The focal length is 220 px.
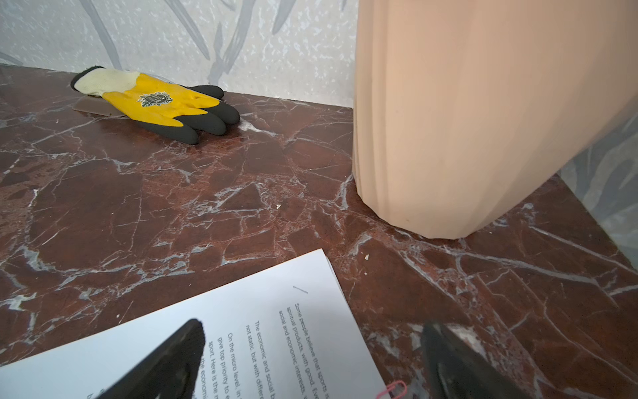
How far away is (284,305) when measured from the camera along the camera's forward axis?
0.17 m

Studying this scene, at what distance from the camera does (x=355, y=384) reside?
14.4 centimetres

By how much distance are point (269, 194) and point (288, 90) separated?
0.26m

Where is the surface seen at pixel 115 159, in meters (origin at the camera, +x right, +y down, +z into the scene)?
(-0.248, -0.049, 0.284)

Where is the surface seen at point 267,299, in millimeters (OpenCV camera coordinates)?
(-35, 72, 177)

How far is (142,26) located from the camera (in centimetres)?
40.4

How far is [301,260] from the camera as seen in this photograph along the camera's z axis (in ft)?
0.65

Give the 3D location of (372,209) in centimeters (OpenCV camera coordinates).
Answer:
(6.3, 0.9, 23.4)

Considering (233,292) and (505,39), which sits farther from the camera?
(233,292)

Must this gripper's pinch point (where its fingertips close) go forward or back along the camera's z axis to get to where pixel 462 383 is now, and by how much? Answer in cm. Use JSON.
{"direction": "back", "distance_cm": 2.3}

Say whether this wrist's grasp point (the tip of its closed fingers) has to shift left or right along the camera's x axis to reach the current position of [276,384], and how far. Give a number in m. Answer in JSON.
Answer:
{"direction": "left", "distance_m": 0.023}

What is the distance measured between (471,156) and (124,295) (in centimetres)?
26.7

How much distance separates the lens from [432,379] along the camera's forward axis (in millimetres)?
88

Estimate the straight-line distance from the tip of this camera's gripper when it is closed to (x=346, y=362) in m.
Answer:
0.08

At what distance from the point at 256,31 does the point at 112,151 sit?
0.28 meters

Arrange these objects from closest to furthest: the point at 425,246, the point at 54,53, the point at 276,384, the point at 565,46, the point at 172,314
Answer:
the point at 565,46
the point at 276,384
the point at 172,314
the point at 425,246
the point at 54,53

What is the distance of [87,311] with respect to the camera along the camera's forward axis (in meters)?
0.17

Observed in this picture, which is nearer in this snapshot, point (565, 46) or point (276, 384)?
point (565, 46)

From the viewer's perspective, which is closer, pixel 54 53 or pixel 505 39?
pixel 505 39

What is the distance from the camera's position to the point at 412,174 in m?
0.17

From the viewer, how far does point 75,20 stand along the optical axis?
41.7 cm

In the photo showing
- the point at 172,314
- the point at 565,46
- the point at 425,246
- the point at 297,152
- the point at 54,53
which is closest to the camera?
the point at 565,46

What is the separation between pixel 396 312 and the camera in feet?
0.57

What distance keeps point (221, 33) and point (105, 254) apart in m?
0.37

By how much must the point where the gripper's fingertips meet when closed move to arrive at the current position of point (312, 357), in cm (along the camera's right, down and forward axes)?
(0.0, 4.9, 5.7)

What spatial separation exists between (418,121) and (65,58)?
70.3 centimetres

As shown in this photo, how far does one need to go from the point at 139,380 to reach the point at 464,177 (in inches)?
7.41
